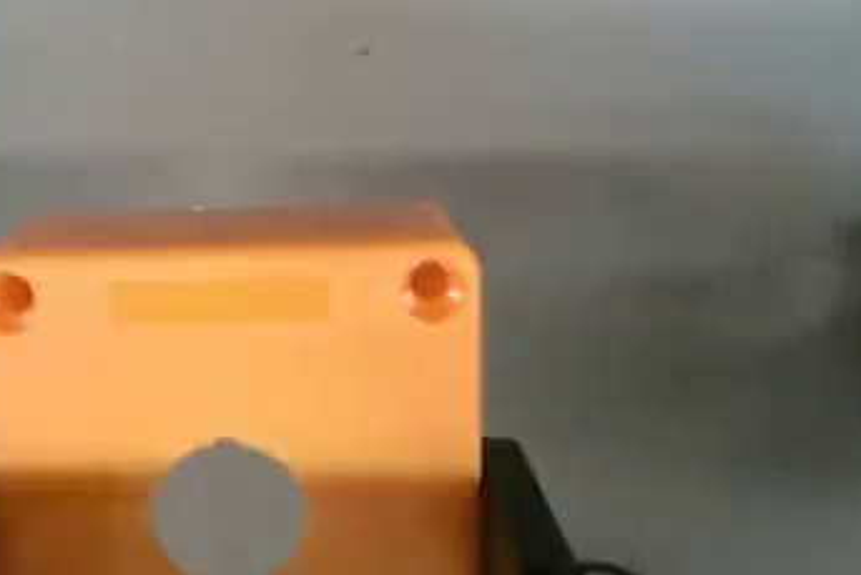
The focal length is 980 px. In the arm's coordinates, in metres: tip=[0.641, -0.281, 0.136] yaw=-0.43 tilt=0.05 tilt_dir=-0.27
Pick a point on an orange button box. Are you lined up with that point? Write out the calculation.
Orange button box: pixel (224, 362)
Spot straight below the gripper: (250, 267)
Gap right in the image ≈ -0.002 m
Gap up in the image ≈ 0.024 m, ignoring height (the point only appears below the landing spot because of the viewpoint)
Image right, in the arm's axes = (cos(yaw), sin(yaw)) = (cos(-0.43), sin(-0.43)) = (0.909, -0.417)
Image up, in the arm's axes = (-sin(yaw), cos(yaw)) = (0.417, 0.909)
Move = gap right · image right + gap up · image up = -0.002 · (0.909, -0.417) + 0.024 · (0.417, 0.909) = (0.008, 0.023) m
New position = tip + move = (0.641, -0.281) + (0.008, 0.023) = (0.649, -0.258) m
Length of the move = √(0.008² + 0.023²) = 0.024 m
Lined up (within 0.02 m)? 0.024 ≥ 0.02, so no
